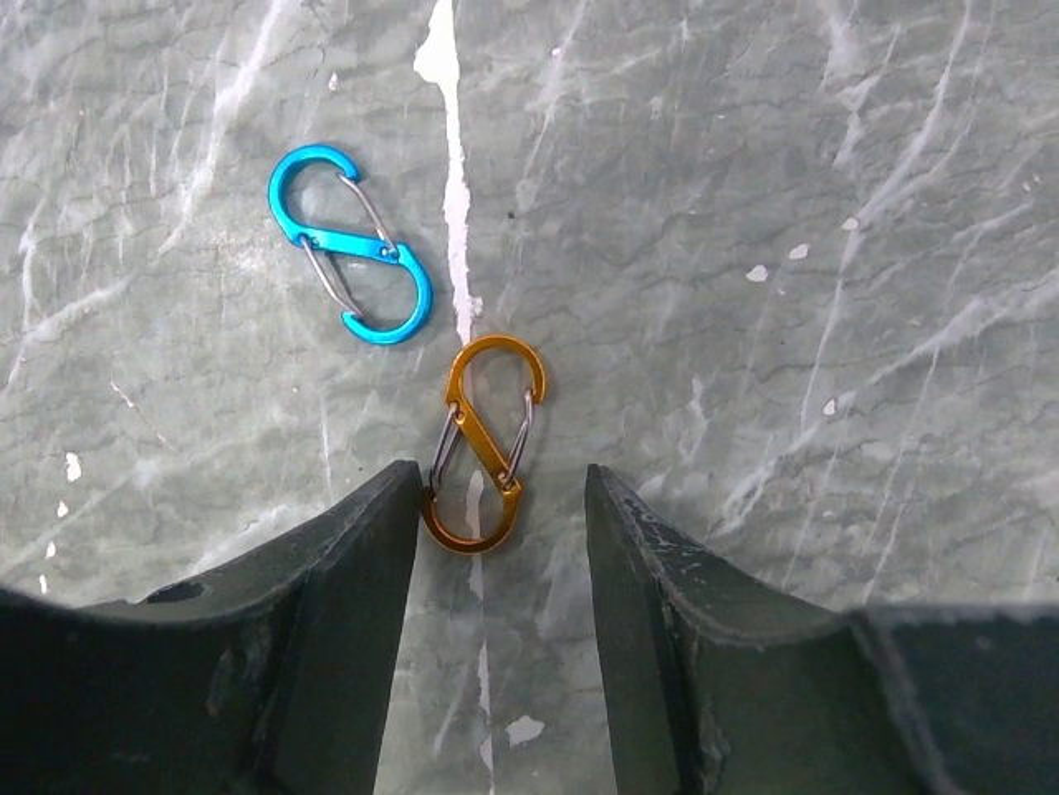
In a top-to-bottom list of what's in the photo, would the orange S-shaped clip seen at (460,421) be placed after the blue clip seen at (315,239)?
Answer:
Yes
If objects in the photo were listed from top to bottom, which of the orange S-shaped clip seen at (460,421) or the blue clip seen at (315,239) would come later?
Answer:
The orange S-shaped clip
